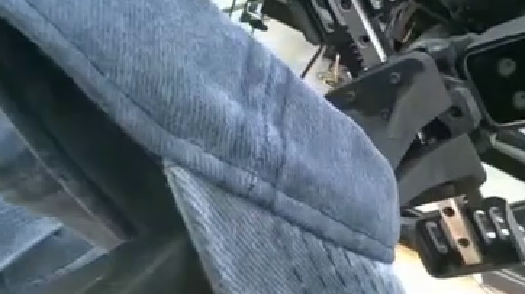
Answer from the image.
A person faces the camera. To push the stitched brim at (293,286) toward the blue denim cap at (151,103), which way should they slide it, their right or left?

Right

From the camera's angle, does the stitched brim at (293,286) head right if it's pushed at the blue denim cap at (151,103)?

No

